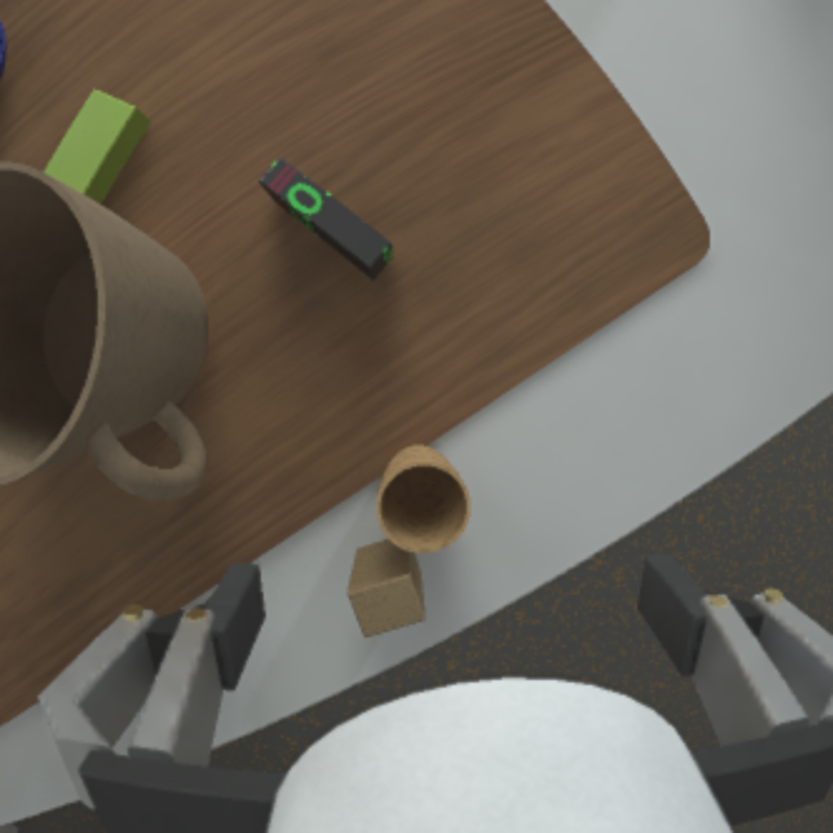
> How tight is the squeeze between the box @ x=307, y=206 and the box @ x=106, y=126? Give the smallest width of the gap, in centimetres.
Approximately 7.5 centimetres
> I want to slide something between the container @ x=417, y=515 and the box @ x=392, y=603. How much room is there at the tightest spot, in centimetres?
Approximately 0.9 centimetres
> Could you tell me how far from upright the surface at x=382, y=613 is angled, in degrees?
Approximately 90 degrees
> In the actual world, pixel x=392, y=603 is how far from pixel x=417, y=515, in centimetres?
Approximately 4.5 centimetres
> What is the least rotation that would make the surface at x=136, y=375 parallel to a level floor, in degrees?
Approximately 87 degrees
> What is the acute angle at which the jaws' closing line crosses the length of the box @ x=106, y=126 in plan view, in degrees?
Approximately 58 degrees
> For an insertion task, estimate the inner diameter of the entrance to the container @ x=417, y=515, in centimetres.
Approximately 2.9 centimetres
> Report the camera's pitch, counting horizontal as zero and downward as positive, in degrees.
Approximately 85 degrees
